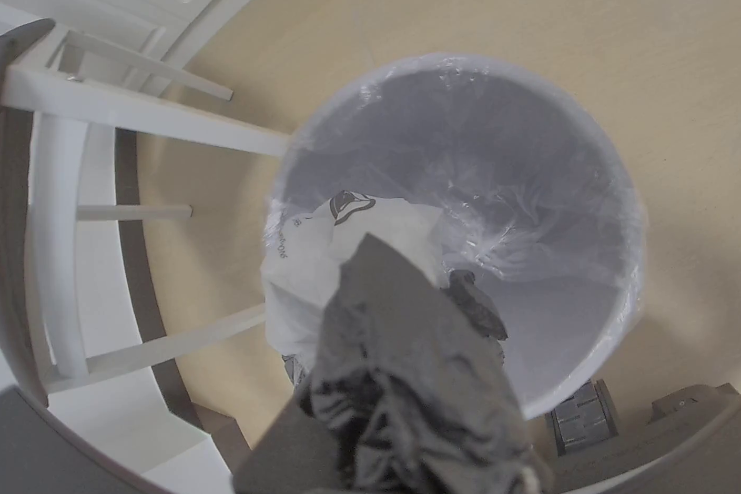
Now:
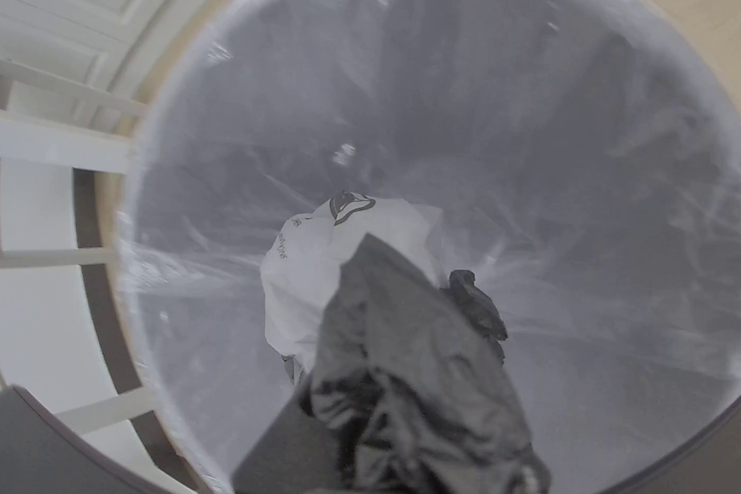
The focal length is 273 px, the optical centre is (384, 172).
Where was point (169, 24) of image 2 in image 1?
[227, 6]
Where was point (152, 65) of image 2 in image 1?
[206, 41]
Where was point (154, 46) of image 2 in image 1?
[211, 24]
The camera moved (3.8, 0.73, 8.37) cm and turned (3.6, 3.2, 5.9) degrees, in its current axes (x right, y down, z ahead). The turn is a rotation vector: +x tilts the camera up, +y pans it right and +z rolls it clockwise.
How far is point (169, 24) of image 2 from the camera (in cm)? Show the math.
Same point in image 1: (227, 6)
Lens distortion: too large to triangulate
Depth ≈ 51.3 cm
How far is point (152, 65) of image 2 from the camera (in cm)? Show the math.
Same point in image 1: (206, 41)
Lens distortion: too large to triangulate
Depth ≈ 58.0 cm
